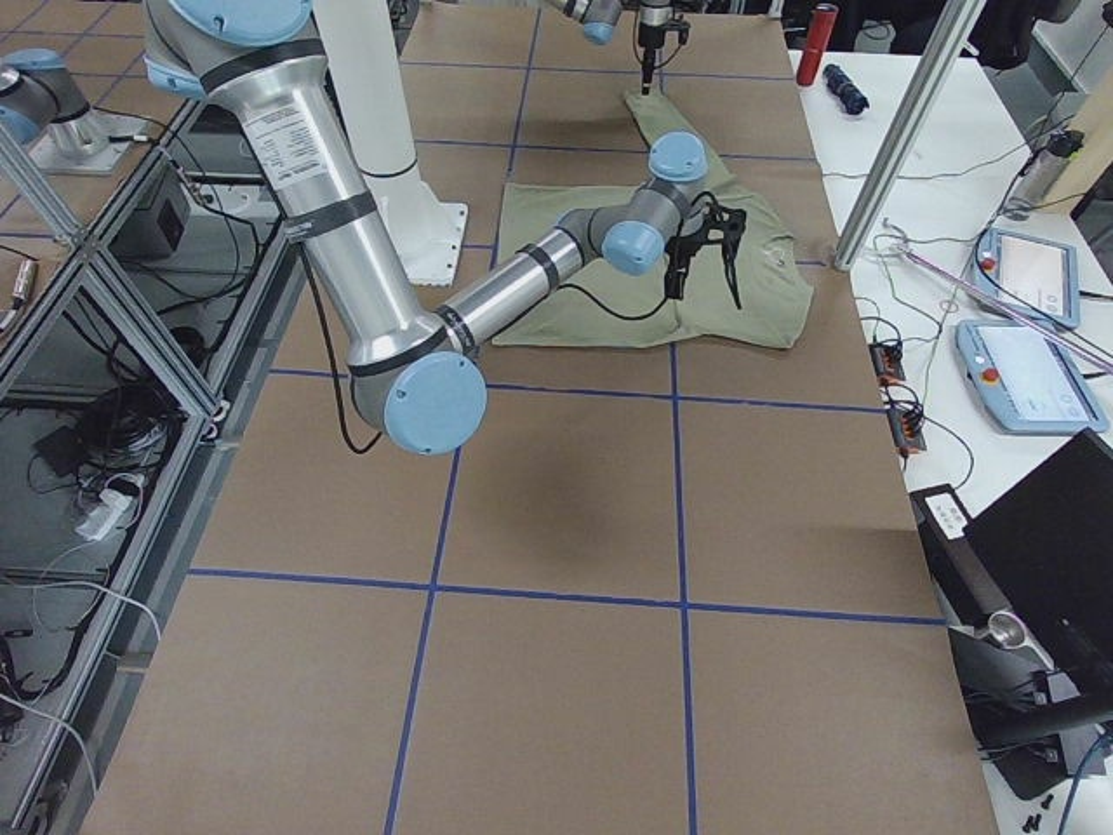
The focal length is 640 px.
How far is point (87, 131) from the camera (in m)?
1.687
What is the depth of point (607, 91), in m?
1.883
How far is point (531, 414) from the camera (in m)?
1.216
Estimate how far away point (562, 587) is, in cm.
102.5
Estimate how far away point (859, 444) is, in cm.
118.1
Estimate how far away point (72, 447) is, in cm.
199.5
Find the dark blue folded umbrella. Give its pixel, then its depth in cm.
(846, 93), 200.9 cm
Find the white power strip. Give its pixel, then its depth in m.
(99, 522), 1.851 m
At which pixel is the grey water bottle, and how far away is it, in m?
(1044, 166), 1.660 m
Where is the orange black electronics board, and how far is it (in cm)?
(887, 355), 137.9 cm
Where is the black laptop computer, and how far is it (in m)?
(1046, 545), 0.875 m
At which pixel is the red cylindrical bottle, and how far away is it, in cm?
(821, 26), 196.1 cm
